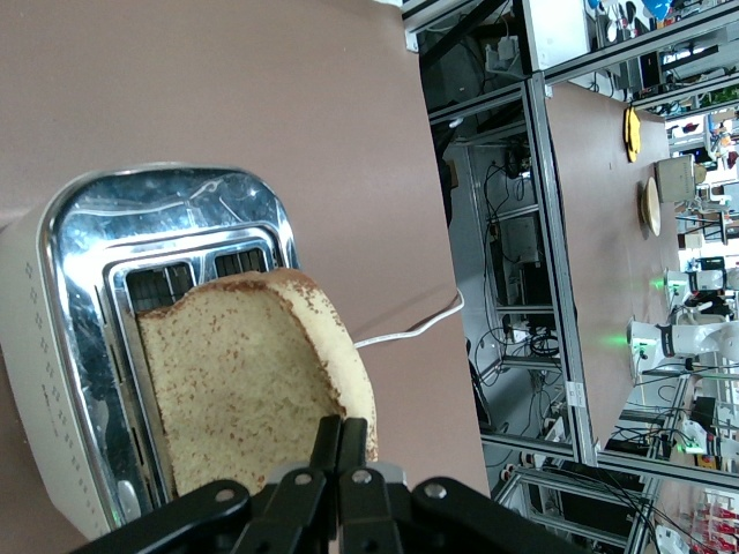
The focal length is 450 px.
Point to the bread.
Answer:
(244, 382)

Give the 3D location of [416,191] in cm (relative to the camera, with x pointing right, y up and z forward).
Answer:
(7.2, 14.4, 73.0)

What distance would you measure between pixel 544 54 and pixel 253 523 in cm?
145.3

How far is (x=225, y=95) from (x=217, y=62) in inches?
1.34

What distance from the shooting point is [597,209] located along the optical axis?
1.535 metres

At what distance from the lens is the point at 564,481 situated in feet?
7.456

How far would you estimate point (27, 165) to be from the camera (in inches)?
13.69

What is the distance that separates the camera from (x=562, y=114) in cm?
132.7

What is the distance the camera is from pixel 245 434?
0.196 m

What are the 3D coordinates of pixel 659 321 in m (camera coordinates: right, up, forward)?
(1.453, -0.214, 2.236)

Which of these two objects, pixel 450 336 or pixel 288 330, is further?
pixel 450 336

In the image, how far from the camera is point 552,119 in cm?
125.6

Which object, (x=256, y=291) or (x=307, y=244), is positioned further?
(x=307, y=244)

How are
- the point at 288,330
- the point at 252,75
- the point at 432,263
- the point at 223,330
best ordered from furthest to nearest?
the point at 432,263 > the point at 252,75 > the point at 223,330 > the point at 288,330

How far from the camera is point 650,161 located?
7.634 ft

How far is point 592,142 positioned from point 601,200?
7.95 inches

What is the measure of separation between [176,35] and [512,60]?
50.54 inches

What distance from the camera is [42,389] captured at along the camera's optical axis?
257 mm
